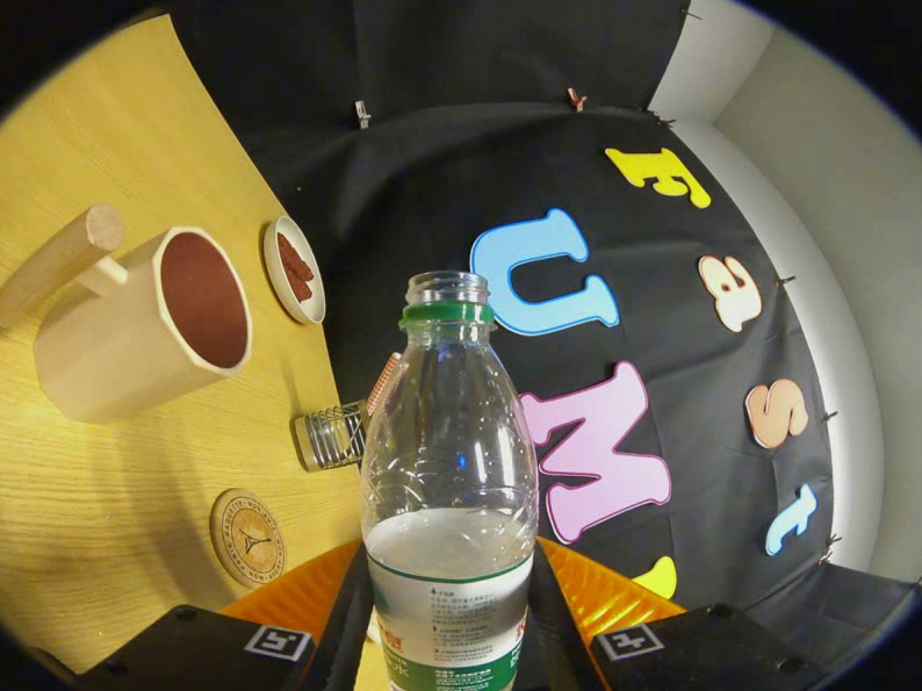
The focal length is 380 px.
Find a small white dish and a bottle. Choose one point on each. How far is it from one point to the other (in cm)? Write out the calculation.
Small white dish: at (303, 316), depth ≈ 57.9 cm
Bottle: at (448, 450), depth ≈ 10.2 cm
Difference in the image plane ≈ 28.9 cm
Depth difference = 57.9 − 10.2 = 47.7 cm
Distance = √(difference in the image plane² + depth difference²) = √(28.9² + 47.7²) = 55.8 cm
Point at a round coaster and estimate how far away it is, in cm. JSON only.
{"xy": [242, 523], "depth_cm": 25.5}
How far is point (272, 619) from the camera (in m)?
0.074
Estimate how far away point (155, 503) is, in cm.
18.1
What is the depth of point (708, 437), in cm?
76.4
